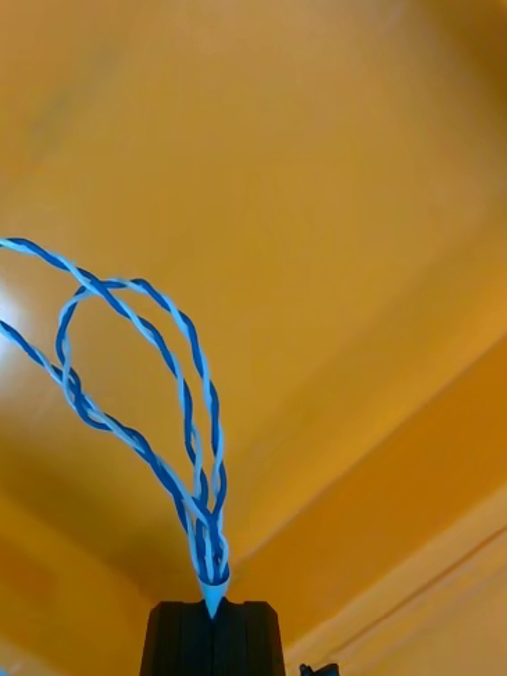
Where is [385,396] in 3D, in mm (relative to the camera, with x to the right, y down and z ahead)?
(62, 28, 262)

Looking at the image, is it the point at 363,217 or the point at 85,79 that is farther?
the point at 363,217

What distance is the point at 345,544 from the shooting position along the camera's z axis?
24.5cm

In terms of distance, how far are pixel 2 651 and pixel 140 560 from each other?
84 millimetres

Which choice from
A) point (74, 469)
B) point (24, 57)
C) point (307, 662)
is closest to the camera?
point (24, 57)

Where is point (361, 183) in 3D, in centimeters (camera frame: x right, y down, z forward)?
(4.4, -6.3, 22.8)

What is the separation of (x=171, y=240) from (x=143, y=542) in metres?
0.160

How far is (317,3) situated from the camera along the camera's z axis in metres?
0.205

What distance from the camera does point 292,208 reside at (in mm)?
229

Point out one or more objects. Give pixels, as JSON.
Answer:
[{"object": "looped blue-white cable", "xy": [103, 367]}]

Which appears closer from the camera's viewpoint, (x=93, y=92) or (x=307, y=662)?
(x=93, y=92)

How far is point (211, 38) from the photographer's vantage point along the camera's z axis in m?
0.206

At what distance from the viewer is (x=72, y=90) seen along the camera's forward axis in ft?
0.683

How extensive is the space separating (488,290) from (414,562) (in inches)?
4.73

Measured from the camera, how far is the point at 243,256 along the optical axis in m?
0.235

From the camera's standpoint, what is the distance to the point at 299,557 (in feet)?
0.859

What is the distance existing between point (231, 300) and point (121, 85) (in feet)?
0.315

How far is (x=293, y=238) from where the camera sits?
234mm
